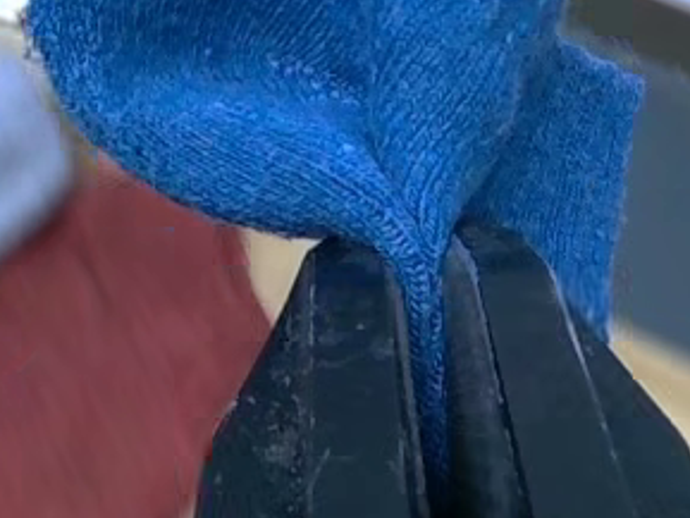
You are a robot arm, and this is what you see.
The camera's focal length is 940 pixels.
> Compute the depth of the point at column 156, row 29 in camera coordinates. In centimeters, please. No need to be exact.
It's 10cm away.
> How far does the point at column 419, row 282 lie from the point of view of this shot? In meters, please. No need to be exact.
I'd estimate 0.09m.
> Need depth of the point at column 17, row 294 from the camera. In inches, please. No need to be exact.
Roughly 11in.
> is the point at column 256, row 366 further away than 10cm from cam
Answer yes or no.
No
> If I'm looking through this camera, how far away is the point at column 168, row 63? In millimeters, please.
That's 100mm.
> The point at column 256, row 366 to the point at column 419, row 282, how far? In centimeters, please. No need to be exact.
The distance is about 2cm.
